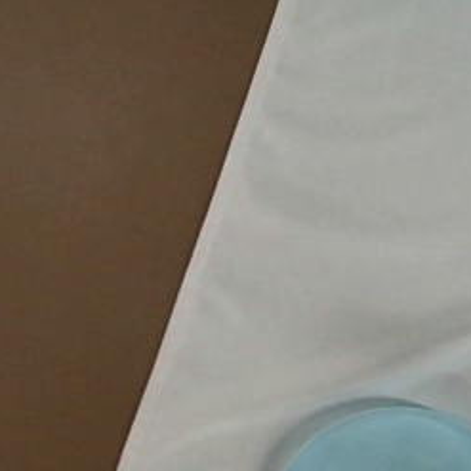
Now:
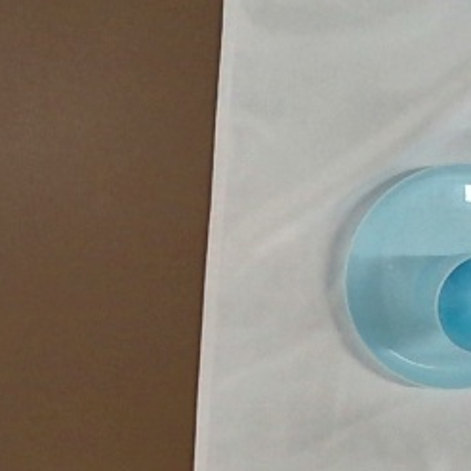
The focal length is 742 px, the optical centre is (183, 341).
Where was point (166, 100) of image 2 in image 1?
[135, 248]
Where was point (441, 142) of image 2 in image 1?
[418, 378]
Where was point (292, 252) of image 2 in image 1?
[226, 446]
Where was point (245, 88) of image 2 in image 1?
[223, 260]
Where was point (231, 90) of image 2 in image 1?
[208, 258]
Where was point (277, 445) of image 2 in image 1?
out of view
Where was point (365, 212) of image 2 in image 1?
[316, 427]
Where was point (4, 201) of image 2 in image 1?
out of view
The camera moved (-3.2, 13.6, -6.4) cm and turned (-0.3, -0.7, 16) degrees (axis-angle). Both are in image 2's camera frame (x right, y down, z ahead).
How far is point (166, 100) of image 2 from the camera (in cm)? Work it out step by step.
In image 1: (135, 248)
Lens distortion: small
With the camera's turn undone = (135, 248) rotated by (0.3, 0.7, -16) degrees = (120, 260)
Disparity in y = 260 - 100 = 160 px
Pixels from centre = 260 - 341 = -81 px
Depth = (focal length * move down - pixels from centre * move ahead) / disparity = (742 * 13.6 - (-81) * (-6.4)) / 160 = (10091.2 - 518.4) / 160 = 9572.8 / 160 = 59.8 cm
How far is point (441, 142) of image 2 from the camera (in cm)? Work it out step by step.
In image 1: (418, 378)
Lens distortion: small
With the camera's turn undone = (418, 378) rotated by (0.3, 0.7, -16) degrees = (428, 307)
Disparity in y = 307 - 142 = 165 px
Pixels from centre = 307 - 341 = -34 px
Depth = (focal length * move down - pixels from centre * move ahead) / disparity = (742 * 13.6 - (-34) * (-6.4)) / 165 = (10091.2 - 217.6) / 165 = 9873.6 / 165 = 59.8 cm
